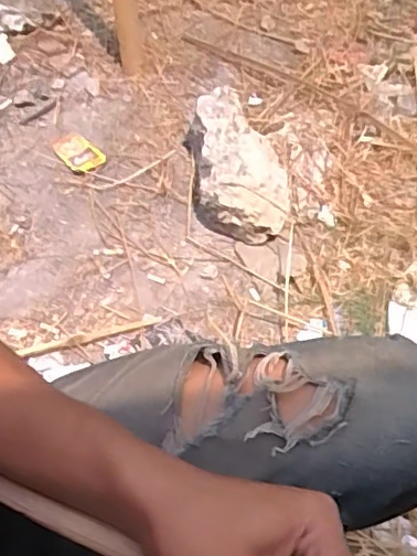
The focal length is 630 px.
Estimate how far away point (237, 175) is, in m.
1.093
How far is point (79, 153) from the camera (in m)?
1.210
